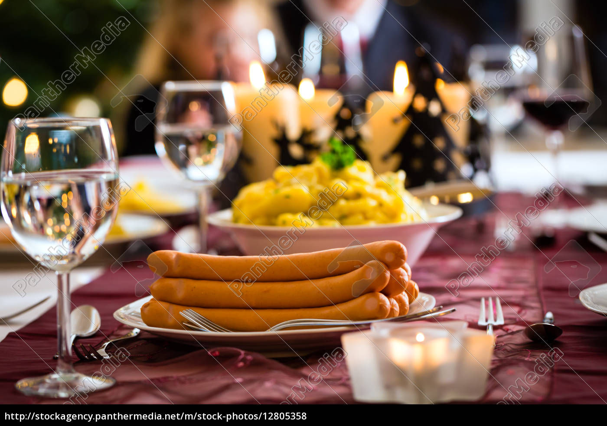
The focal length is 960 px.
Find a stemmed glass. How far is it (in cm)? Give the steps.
Pixel: (559, 86)
Edge pixels: (555, 180), (564, 26)
Size in the image = √((564 - 555)² + (180 - 26)²) = 154 px
Real size ≈ 19.8 cm
Distance = focal length · real size / size in the image = 960 · 19.8 / 154 = 123.4 cm
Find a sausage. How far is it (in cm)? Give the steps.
Pixel: (277, 263)
Edge pixels: (151, 268), (406, 257)
Size in the image = √((406 - 151)² + (268 - 257)²) = 255 px
Real size ≈ 18.3 cm
Distance = focal length · real size / size in the image = 960 · 18.3 / 255 = 68.9 cm
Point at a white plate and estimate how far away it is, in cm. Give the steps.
Pixel: (256, 338)
Edge pixels: (113, 316), (432, 306)
Size in the image = √((432 - 113)² + (316 - 306)²) = 319 px
Real size ≈ 22.1 cm
Distance = focal length · real size / size in the image = 960 · 22.1 / 319 = 66.5 cm
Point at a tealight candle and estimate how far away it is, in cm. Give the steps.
Pixel: (418, 362)
Edge pixels: (347, 363), (490, 361)
Size in the image = √((490 - 347)² + (363 - 361)²) = 143 px
Real size ≈ 8.7 cm
Distance = focal length · real size / size in the image = 960 · 8.7 / 143 = 58.4 cm
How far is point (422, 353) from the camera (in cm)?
57.8
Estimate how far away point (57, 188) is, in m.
0.631
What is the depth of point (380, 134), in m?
1.187
